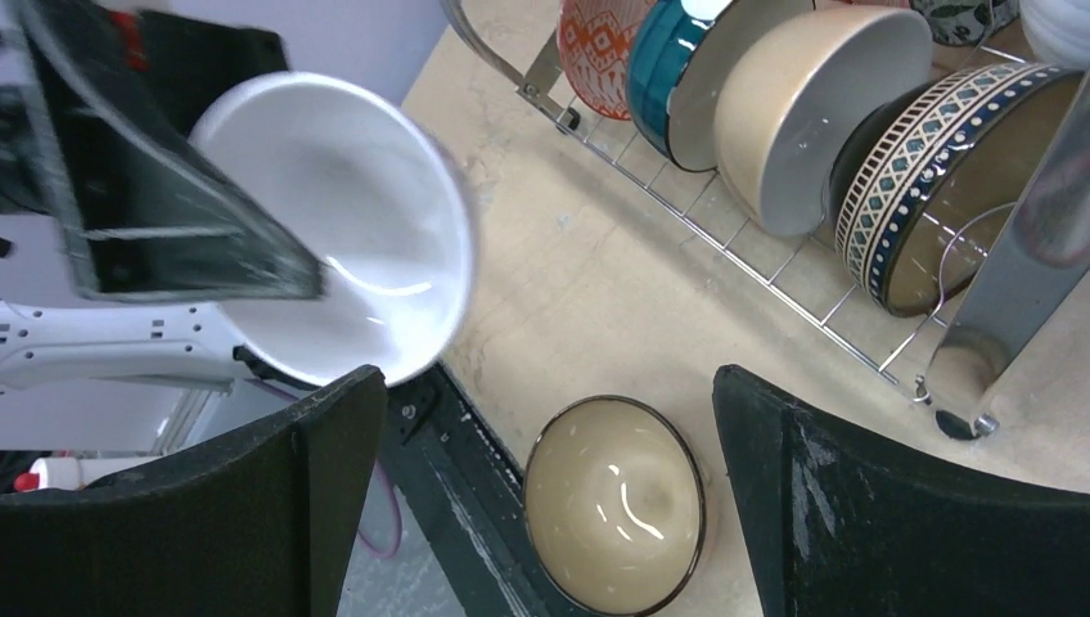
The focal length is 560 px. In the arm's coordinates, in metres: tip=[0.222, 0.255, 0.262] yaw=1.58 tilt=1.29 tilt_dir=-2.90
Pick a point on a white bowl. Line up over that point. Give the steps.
White bowl: pixel (319, 148)
Where the gripper would land: (808, 441)
Offset right in the image: about -0.085 m
Offset up in the image: about 0.091 m
Image right, in the arm's axes = (cos(yaw), sin(yaw)) = (cos(1.58), sin(1.58)) = (-0.009, 1.000)
Image up, in the arm's axes = (-sin(yaw), cos(yaw)) = (-1.000, -0.009)
Move = offset right * image right + offset up * image up = -0.085 * (-0.009, 1.000) + 0.091 * (-1.000, -0.009) = (-0.090, -0.086) m
Target = tip + move = (0.222, 0.255) + (-0.090, -0.086) = (0.132, 0.169) m
Distance to move = sqrt((-0.090)^2 + (-0.086)^2) = 0.124 m
Lined up to begin with (within 0.02 m)? 0.124 >= 0.02, so no
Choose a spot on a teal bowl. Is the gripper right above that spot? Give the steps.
Teal bowl: pixel (698, 32)
Where the gripper would land: (808, 441)
Offset right in the image: about 0.014 m (measured in the arm's xy plane; from this camera angle, the point appears left of the landing spot)
Offset up in the image: about 0.185 m
Image right, in the arm's axes = (cos(yaw), sin(yaw)) = (cos(1.58), sin(1.58)) = (-0.009, 1.000)
Image up, in the arm's axes = (-sin(yaw), cos(yaw)) = (-1.000, -0.009)
Move = offset right * image right + offset up * image up = 0.014 * (-0.009, 1.000) + 0.185 * (-1.000, -0.009) = (-0.185, 0.012) m
Target = tip + move = (0.222, 0.255) + (-0.185, 0.012) = (0.037, 0.267) m
Distance to move = sqrt((-0.185)^2 + 0.012^2) = 0.185 m
Lined up (within 0.02 m)? 0.185 >= 0.02, so no
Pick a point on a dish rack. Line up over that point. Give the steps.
Dish rack: pixel (735, 238)
Where the gripper would land: (808, 441)
Offset right in the image: about -0.029 m
Offset up in the image: about 0.141 m
Image right, in the arm's axes = (cos(yaw), sin(yaw)) = (cos(1.58), sin(1.58)) = (-0.009, 1.000)
Image up, in the arm's axes = (-sin(yaw), cos(yaw)) = (-1.000, -0.009)
Move = offset right * image right + offset up * image up = -0.029 * (-0.009, 1.000) + 0.141 * (-1.000, -0.009) = (-0.141, -0.030) m
Target = tip + move = (0.222, 0.255) + (-0.141, -0.030) = (0.081, 0.225) m
Distance to move = sqrt((-0.141)^2 + (-0.030)^2) = 0.144 m
Lined up to begin with (within 0.02 m)? 0.144 >= 0.02, so no
